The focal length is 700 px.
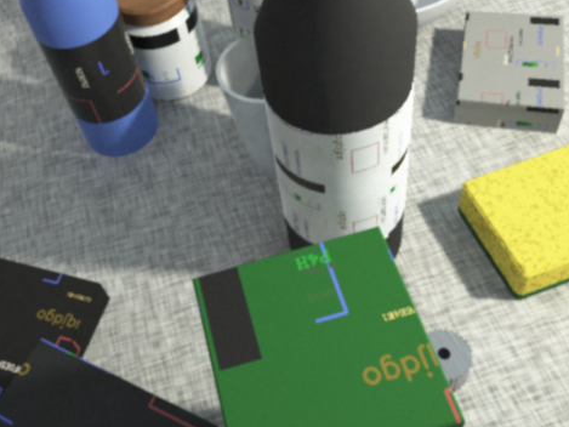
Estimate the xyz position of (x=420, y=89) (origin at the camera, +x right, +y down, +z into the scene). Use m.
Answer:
(0.104, -0.096, 0.544)

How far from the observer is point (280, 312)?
0.24 metres

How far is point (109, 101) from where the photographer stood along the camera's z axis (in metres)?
0.48

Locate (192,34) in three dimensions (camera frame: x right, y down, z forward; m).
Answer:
(-0.070, -0.136, 0.519)

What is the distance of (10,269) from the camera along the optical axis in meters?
0.46

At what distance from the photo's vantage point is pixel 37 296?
0.45 m

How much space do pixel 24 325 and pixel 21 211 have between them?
0.11 metres

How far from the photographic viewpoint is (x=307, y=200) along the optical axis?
388mm

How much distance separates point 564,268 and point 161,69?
1.022 ft

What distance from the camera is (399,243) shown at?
46.1 centimetres

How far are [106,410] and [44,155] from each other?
264 millimetres

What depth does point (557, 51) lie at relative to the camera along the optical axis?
20.27 inches

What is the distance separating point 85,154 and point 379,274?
355mm

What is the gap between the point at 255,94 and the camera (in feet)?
1.63

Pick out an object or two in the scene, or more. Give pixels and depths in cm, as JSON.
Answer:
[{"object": "bottle", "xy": [70, 9], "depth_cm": 41.8}, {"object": "jar", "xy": [164, 29], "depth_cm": 49.8}, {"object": "box", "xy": [511, 72], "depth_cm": 50.8}]
